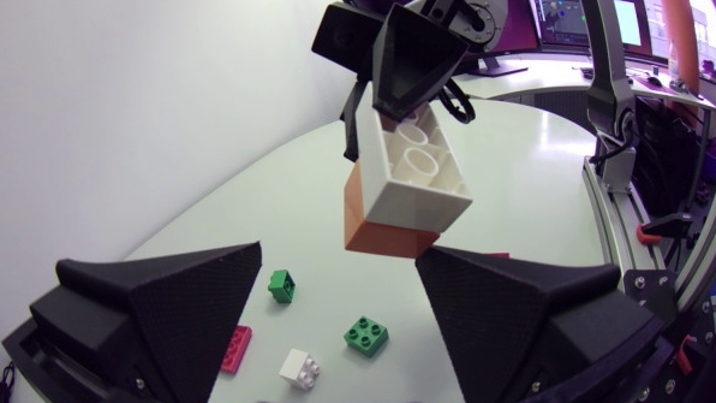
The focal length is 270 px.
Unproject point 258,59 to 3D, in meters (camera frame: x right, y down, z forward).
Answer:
(-0.327, -0.470, 0.780)

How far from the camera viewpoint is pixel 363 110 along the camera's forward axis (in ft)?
0.369

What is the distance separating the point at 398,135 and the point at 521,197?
0.382m

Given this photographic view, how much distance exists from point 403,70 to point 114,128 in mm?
686

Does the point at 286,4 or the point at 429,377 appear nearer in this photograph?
the point at 429,377

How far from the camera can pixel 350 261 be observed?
370 millimetres

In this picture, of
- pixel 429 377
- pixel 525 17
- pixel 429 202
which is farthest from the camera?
pixel 525 17

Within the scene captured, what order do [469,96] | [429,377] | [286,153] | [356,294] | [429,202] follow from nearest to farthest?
[429,202] → [429,377] → [356,294] → [286,153] → [469,96]

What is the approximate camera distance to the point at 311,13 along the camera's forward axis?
0.949 m

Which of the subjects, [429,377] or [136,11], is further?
[136,11]

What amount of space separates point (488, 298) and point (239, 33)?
0.937 meters

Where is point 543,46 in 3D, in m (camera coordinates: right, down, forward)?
(1.135, -0.874, 1.149)

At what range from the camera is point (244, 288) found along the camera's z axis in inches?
3.69

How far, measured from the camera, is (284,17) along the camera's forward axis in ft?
2.727

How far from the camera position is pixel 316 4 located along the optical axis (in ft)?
3.144

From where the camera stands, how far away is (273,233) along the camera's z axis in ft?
1.519

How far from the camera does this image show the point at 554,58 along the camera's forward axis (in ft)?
4.398

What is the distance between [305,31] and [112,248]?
40.44 inches

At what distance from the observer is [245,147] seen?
31.59 inches

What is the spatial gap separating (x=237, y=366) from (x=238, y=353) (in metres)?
0.016

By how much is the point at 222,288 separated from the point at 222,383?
255 millimetres

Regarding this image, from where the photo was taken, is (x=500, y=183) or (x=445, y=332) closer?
(x=445, y=332)

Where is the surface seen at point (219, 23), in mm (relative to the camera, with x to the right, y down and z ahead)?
(-417, -536, 622)
